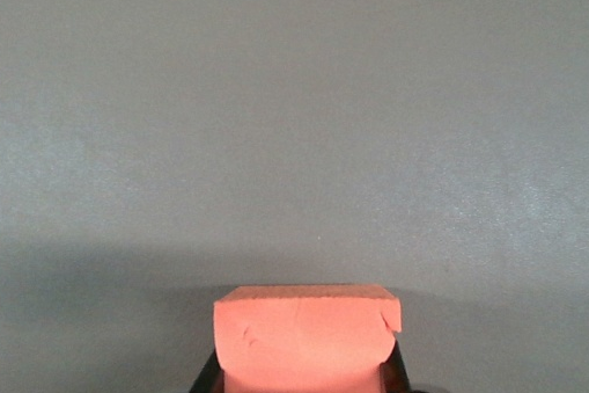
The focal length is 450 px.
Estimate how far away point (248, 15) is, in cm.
22.4
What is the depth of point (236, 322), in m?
0.136
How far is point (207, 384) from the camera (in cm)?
12.7
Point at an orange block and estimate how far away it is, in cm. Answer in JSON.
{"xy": [302, 349], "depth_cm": 13.4}
